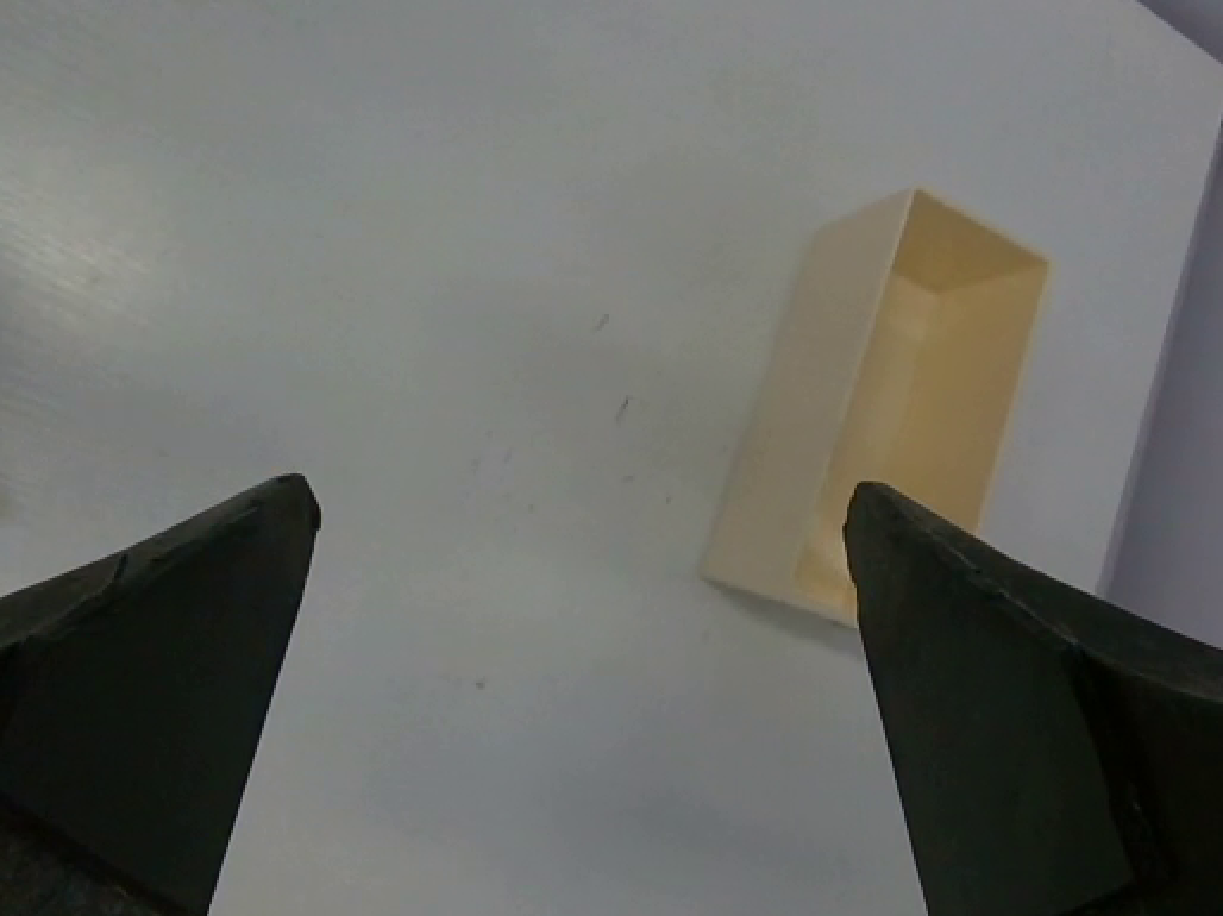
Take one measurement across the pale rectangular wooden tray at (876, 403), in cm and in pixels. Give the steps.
Actual size: about 10.0 cm
Edge pixels: (764, 369), (1001, 449)
Size in the image = sqrt((1001 - 764)^2 + (449 - 369)^2) = 250 px
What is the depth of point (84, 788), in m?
0.087
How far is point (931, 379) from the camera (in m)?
0.417
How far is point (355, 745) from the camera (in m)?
0.342
